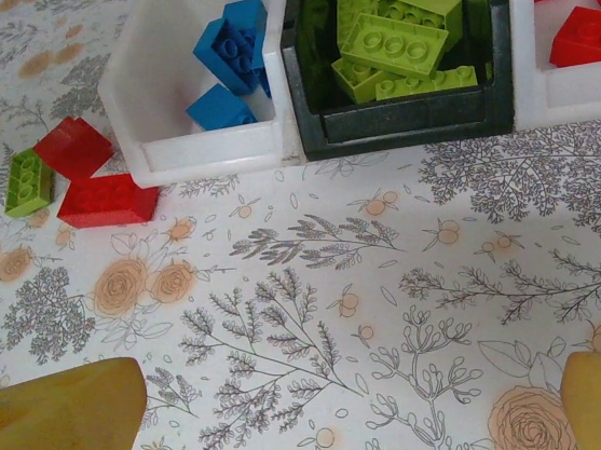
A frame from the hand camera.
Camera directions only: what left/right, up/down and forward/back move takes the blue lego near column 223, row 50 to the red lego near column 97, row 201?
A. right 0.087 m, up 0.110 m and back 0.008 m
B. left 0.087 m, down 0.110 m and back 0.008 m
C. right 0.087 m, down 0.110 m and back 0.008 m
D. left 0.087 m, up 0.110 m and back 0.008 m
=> B
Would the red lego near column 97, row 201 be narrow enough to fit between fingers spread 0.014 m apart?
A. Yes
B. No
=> B
